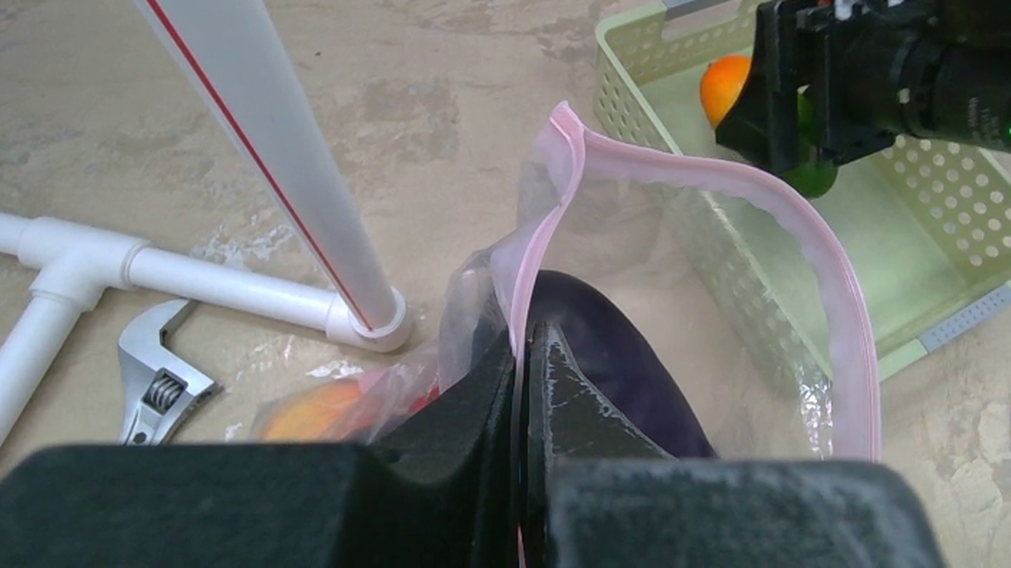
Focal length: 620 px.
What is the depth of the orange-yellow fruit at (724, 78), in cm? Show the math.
True size: about 4.7 cm
Edges: (705, 114), (737, 56)
Apparent size = sqrt((737 - 705)^2 + (114 - 56)^2) = 66 px
Distance = focal length * true size / apparent size = 620 * 4.7 / 66 = 44.2 cm
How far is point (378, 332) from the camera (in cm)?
35.8
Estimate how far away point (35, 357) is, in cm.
35.3
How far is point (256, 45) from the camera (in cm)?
15.0
